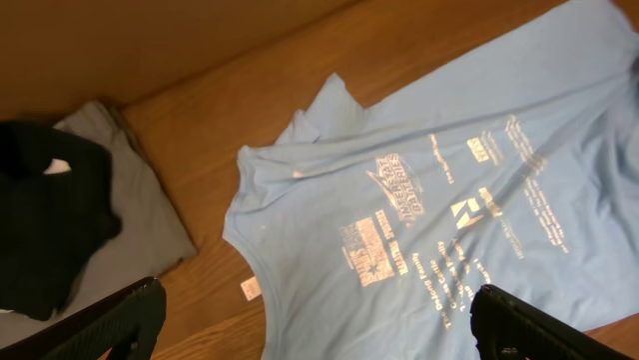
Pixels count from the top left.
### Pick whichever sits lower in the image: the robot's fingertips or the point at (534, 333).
The point at (534, 333)

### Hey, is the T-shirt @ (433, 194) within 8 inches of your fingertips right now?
Nope

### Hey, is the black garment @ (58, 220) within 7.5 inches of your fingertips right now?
Nope

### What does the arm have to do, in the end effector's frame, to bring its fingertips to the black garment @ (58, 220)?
Left: 12.5 inches, then down: 5.6 inches, then forward: 10.1 inches

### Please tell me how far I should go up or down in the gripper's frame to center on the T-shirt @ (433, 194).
Down: 6.3 inches

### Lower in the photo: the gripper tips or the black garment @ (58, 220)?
The gripper tips

